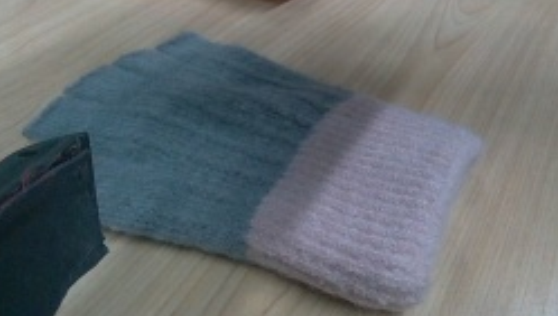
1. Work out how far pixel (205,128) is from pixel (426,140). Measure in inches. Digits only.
3
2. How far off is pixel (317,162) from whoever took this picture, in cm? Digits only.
16
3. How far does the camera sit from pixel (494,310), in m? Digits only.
0.14
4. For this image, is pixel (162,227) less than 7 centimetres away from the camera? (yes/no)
no
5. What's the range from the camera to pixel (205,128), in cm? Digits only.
18
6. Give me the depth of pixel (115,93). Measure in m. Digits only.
0.20
